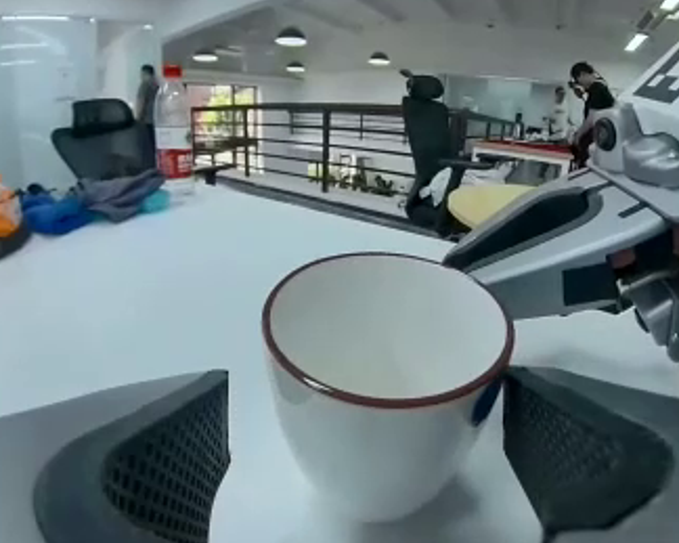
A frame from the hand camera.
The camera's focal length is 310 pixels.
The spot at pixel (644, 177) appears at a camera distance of 10 centimeters.
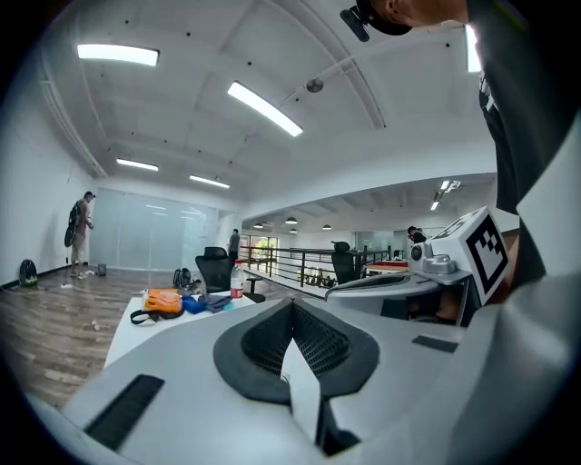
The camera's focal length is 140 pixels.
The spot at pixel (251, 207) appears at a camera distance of 520 centimeters.
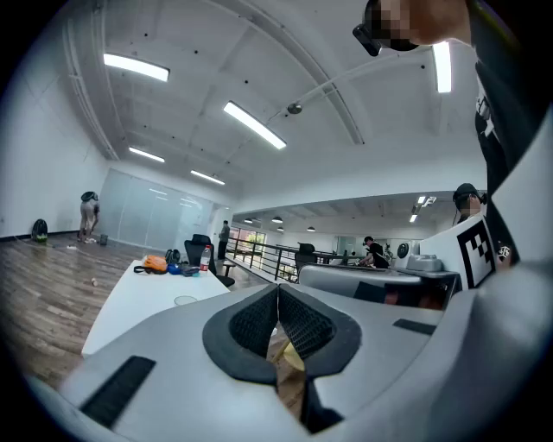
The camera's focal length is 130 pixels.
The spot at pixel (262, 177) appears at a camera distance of 483 centimeters.
